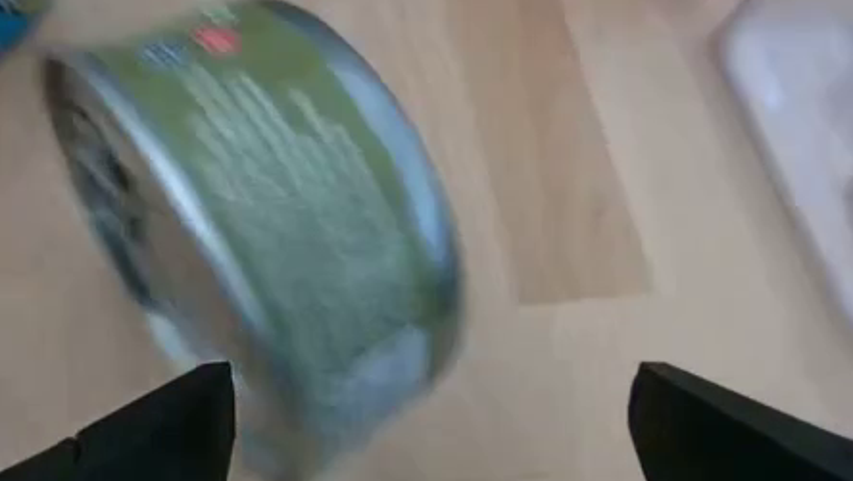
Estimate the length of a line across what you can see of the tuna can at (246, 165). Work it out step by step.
Real span ≈ 6.8 cm
Edge pixels: (166, 25), (389, 418)
Span in the image = √((389 - 166)² + (418 - 25)²) = 452 px
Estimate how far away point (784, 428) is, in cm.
7.7
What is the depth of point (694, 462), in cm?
8.6
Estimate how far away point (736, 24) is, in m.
0.25
